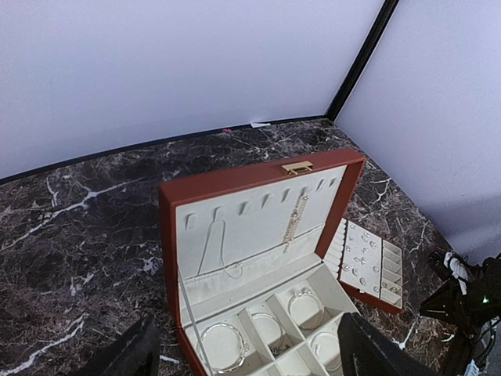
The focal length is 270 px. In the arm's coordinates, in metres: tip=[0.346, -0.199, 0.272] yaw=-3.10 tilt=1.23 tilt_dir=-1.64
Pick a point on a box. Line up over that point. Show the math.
Box: at (267, 251)
Going straight down, the gripper lands: below the image
Error right in the image: about 0.072 m
Error up in the image: about 0.142 m
Image right, in the arm's axes = (cos(yaw), sin(yaw)) = (cos(-3.10), sin(-3.10)) = (-0.999, -0.042)
Image up, in the arm's axes = (-sin(yaw), cos(yaw)) = (0.042, -0.999)
Move = error right * image right + error up * image up = 0.072 * (-0.999, -0.042) + 0.142 * (0.042, -0.999) = (-0.066, -0.145) m
Target = tip + move = (0.346, -0.199) + (-0.066, -0.145) = (0.280, -0.344) m
Length of the move = sqrt((-0.066)^2 + (-0.145)^2) = 0.159 m
Already lined up (within 0.02 m)? 0.159 >= 0.02, so no
